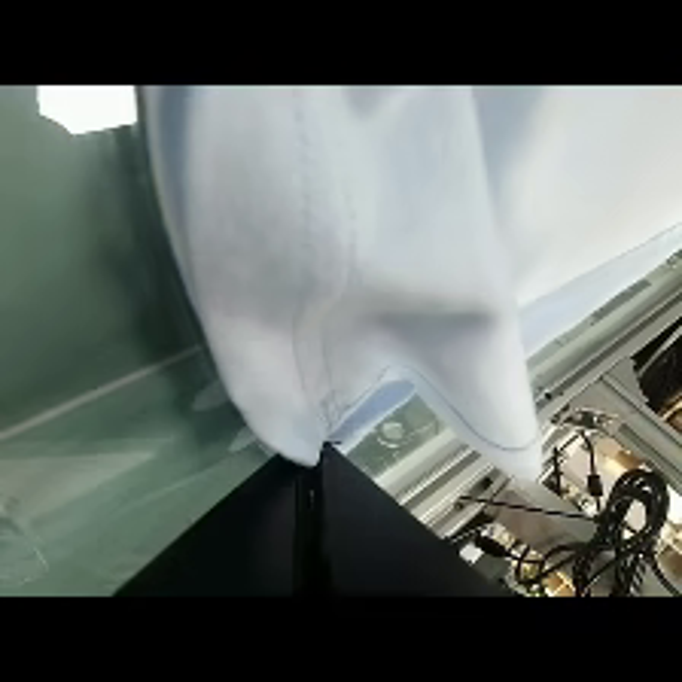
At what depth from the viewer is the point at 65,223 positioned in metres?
0.086

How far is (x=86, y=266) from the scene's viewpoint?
0.303 feet

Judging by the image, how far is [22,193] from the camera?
0.079 metres

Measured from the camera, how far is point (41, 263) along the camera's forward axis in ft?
0.287

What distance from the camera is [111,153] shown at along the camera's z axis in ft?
0.272

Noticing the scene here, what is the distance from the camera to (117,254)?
9.4 centimetres

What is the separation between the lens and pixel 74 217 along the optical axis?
86 millimetres

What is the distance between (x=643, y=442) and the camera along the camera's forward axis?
0.467 meters

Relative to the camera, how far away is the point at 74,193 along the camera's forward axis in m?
0.083
